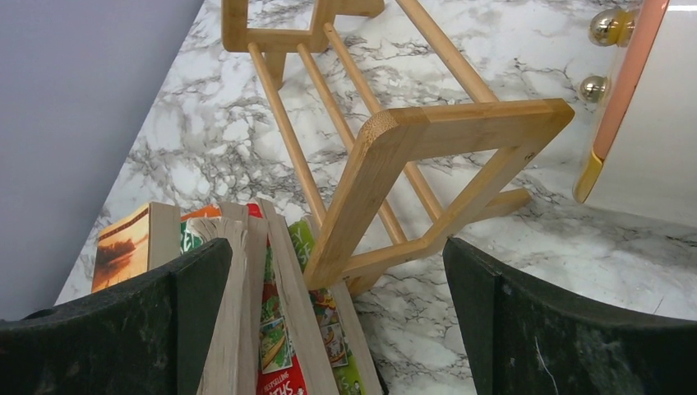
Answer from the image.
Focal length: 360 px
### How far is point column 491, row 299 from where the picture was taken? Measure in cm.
Somewhere near 10.0 cm.

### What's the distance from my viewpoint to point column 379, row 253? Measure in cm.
It's 32.4 cm away.

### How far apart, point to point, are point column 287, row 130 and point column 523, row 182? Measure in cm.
About 25.7 cm, straight-line.

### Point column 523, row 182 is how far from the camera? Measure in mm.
The depth is 360 mm.

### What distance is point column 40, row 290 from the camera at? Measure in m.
Estimated at 0.677 m.

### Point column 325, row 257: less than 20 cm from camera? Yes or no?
No.

